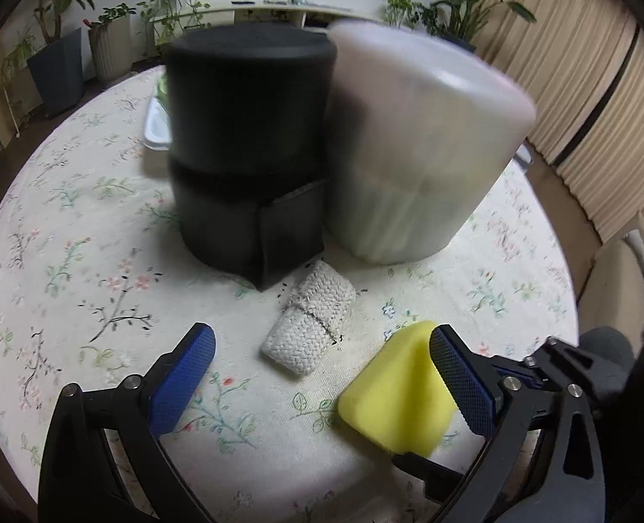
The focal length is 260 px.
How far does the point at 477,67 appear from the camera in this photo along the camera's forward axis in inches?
3.32

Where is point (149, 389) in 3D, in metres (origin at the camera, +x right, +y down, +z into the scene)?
(-0.055, 0.042, 0.063)

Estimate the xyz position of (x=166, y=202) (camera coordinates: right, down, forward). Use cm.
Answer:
(-10.5, -4.0, 15.2)

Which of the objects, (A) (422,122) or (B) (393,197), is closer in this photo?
(A) (422,122)

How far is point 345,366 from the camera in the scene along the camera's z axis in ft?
0.42

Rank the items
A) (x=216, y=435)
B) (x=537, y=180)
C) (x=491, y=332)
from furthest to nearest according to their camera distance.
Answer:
(x=537, y=180) > (x=491, y=332) > (x=216, y=435)

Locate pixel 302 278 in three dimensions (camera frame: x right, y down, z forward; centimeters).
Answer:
(-1.1, 1.0, 14.8)

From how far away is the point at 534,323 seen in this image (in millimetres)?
165

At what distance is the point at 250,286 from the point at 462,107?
0.13 m

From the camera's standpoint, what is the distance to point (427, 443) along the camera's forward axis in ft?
0.31

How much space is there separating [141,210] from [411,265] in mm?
187

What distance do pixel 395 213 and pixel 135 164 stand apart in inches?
7.77

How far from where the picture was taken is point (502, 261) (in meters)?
0.19

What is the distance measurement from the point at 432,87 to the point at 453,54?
59 millimetres

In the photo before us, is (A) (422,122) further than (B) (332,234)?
No

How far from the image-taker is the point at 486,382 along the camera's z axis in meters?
0.07

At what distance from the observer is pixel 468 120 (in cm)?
7.4

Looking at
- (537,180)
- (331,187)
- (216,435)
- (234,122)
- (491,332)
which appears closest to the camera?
(234,122)

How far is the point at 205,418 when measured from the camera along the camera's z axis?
0.10 meters

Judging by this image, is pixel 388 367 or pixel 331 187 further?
pixel 331 187

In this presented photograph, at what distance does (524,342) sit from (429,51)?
8.13 inches

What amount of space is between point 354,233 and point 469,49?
2.85 m

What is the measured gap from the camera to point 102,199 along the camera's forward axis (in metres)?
0.14
